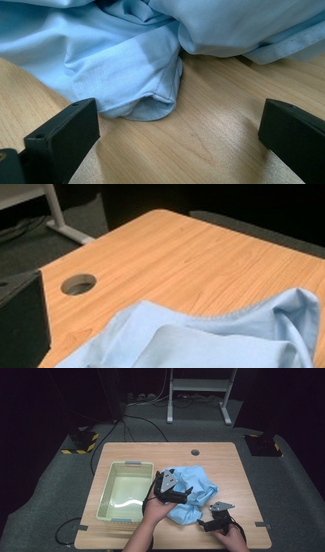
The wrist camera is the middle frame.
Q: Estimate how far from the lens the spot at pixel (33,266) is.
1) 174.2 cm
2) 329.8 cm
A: 1)
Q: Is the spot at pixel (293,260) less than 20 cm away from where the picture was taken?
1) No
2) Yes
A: 1)
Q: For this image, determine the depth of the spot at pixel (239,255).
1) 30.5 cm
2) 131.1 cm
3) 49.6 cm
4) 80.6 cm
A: 3)
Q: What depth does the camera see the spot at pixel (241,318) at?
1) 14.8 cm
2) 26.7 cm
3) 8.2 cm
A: 2)
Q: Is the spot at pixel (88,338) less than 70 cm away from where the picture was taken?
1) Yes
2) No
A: 1)
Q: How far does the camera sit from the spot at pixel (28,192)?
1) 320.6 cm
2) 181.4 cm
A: 2)
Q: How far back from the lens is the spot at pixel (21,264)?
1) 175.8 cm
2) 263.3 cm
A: 1)
